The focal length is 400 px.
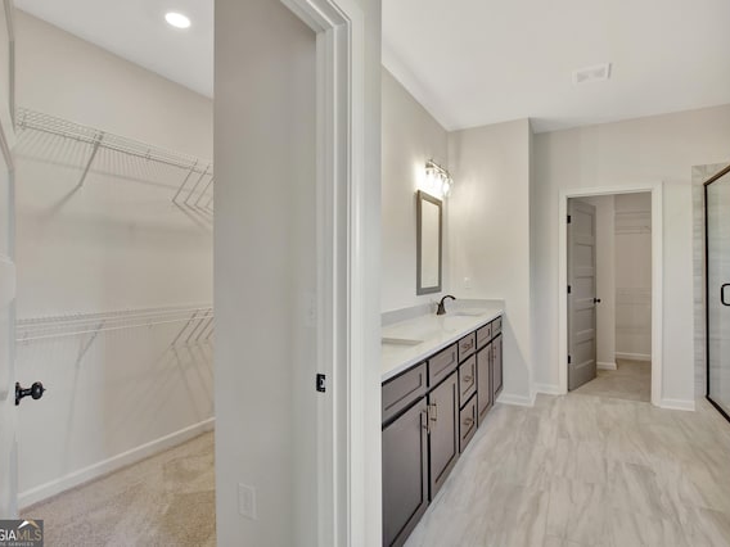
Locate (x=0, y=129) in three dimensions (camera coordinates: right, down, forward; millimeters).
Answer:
(-724, -288, 802)

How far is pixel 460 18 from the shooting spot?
226 cm

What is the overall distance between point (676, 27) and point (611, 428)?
2.83 metres

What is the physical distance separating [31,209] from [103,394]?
3.79 feet

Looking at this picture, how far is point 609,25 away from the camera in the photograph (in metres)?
2.31

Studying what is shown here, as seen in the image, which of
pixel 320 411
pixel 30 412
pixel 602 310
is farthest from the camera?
pixel 602 310

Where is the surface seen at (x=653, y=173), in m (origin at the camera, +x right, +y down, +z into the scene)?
(2.72, -0.94, 3.68)

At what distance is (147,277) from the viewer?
2.75 metres

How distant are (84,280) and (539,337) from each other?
12.9 feet

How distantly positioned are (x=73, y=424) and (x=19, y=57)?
2029 millimetres

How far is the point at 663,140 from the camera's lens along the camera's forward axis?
11.9ft

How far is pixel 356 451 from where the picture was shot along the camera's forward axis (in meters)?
1.27

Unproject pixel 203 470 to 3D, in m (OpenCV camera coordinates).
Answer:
(-1.00, 1.23, 2.49)

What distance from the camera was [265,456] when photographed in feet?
4.80

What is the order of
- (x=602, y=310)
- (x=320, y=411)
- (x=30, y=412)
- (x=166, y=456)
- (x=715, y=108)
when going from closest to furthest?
(x=320, y=411) < (x=30, y=412) < (x=166, y=456) < (x=715, y=108) < (x=602, y=310)

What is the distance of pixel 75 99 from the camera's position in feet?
7.68

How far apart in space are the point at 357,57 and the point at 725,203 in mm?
3589

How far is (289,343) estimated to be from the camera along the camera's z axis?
1.39 m

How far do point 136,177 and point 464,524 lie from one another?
9.39 ft

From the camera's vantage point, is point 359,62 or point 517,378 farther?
point 517,378

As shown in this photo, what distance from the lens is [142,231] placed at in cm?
271

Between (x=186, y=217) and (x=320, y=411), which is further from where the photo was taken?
(x=186, y=217)

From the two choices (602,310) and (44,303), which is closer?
(44,303)
